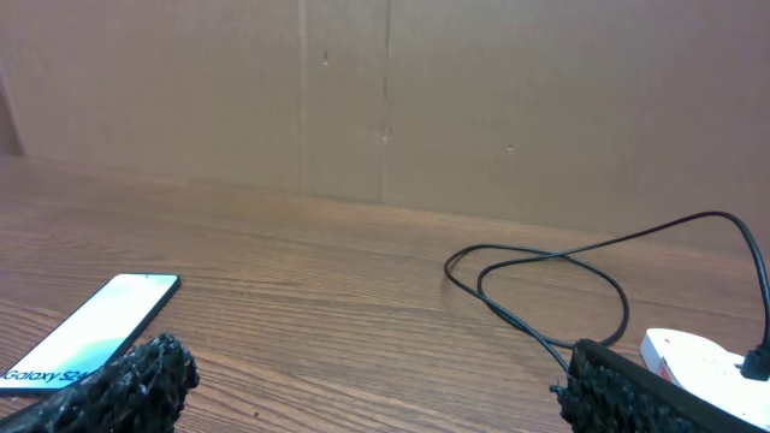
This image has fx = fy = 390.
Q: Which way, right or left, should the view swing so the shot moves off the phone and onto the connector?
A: right
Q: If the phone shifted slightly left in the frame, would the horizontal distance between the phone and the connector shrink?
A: no
